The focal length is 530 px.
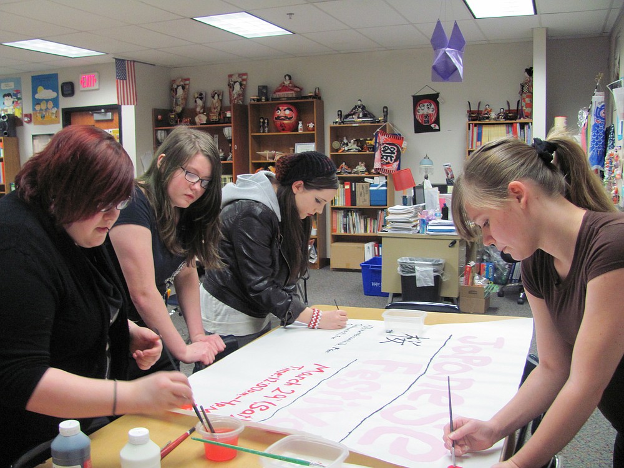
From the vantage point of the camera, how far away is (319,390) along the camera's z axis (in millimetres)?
1461

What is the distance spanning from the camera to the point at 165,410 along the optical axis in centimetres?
121

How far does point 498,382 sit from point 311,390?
539 millimetres

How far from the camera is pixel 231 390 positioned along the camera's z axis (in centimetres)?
147

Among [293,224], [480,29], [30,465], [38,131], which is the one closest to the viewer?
[30,465]

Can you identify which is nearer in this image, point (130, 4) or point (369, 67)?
point (130, 4)

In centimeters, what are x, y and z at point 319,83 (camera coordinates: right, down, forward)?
(11, -202, 718)

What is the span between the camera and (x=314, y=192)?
212cm

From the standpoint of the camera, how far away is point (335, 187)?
2193 mm

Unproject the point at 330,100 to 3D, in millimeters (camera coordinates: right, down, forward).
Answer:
(248, -1795, 7168)

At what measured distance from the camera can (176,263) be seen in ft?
6.23

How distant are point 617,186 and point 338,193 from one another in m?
3.44

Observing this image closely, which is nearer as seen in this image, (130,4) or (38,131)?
(130,4)

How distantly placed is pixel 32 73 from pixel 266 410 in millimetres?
8456

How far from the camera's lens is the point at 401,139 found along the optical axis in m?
6.71

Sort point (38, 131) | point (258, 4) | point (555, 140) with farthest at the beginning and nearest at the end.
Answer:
point (38, 131) > point (258, 4) > point (555, 140)

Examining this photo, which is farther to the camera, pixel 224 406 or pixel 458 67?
pixel 458 67

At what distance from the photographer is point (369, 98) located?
7.00 m

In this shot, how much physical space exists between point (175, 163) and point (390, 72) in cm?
560

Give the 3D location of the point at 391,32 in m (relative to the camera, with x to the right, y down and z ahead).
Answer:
(0.87, -2.20, 5.82)

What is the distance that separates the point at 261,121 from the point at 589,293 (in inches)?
262

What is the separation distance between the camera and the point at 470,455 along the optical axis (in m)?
1.14

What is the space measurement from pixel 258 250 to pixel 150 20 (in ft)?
13.6
